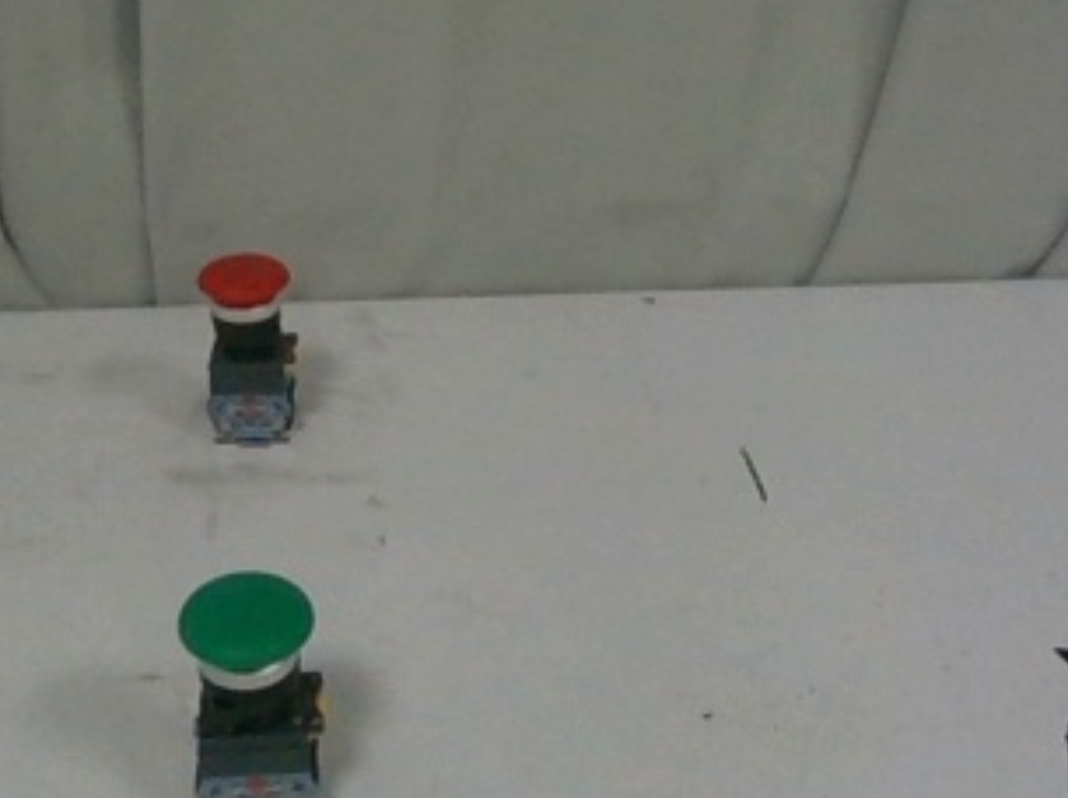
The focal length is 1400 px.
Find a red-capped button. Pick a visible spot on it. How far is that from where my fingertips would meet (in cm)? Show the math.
Where the fingertips would meet: pixel (453, 690), depth ≈ 10.0 cm
Red-capped button: pixel (236, 281), depth ≈ 57.6 cm
Forward = object depth - fingertip depth = 57.6 - 10.0 = 47.6 cm
Right of the fingertips ≈ -5.2 cm
Down from the fingertips ≈ -6.2 cm
Straight-line distance = sqrt(forward^2 + right^2 + down^2) = sqrt(47.6^2 + (-5.2)^2 + (-6.2)^2) = 48.3 cm
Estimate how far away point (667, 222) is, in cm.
68.3
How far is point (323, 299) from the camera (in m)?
0.713
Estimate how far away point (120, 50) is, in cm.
62.3
